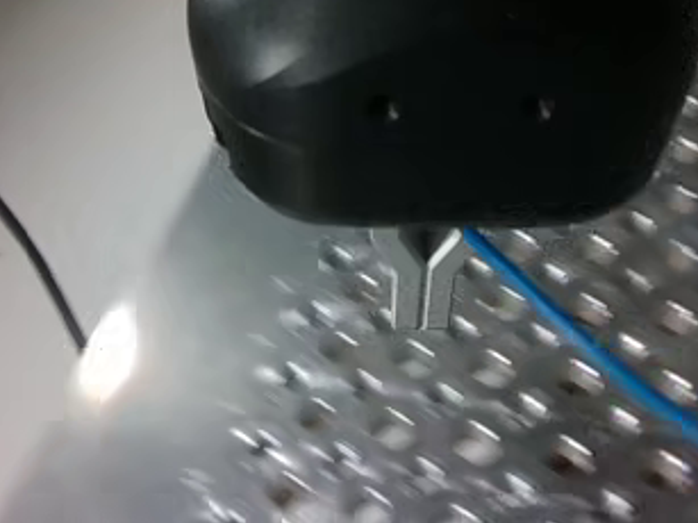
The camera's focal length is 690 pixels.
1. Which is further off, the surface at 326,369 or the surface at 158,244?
The surface at 158,244.
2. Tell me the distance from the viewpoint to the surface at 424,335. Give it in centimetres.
17.9 centimeters.
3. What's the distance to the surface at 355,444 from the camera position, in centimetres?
16.4 centimeters.
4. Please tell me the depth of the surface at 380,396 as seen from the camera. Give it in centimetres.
17.1 centimeters.
